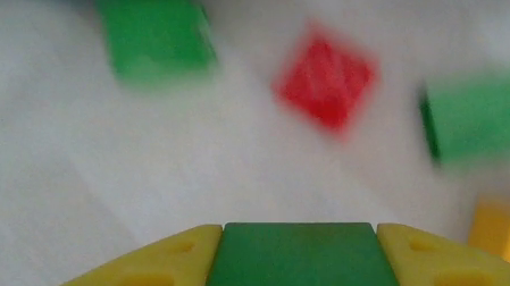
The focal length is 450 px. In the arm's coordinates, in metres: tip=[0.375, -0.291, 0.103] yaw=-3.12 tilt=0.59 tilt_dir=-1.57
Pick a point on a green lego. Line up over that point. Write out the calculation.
Green lego: at (302, 280)
Going straight down, the gripper lands at: (296, 200)
Gap right in the picture ≈ 0.000 m
Gap up in the picture ≈ 0.003 m
Picture right, in the arm's axes = (cos(yaw), sin(yaw)) = (cos(-3.12), sin(-3.12)) = (-1.000, -0.022)
Picture up, in the arm's axes = (-sin(yaw), cos(yaw)) = (0.022, -1.000)
Move = gap right · picture right + gap up · picture up = 0.000 · (-1.000, -0.022) + 0.003 · (0.022, -1.000) = (0.000, -0.003) m
Goal = tip + move = (0.375, -0.291) + (0.000, -0.003) = (0.375, -0.294) m
Distance to move = √(0.000² + (-0.003)²) = 0.003 m
Lined up before moving (within 0.02 m)? 0.003 < 0.02, so yes
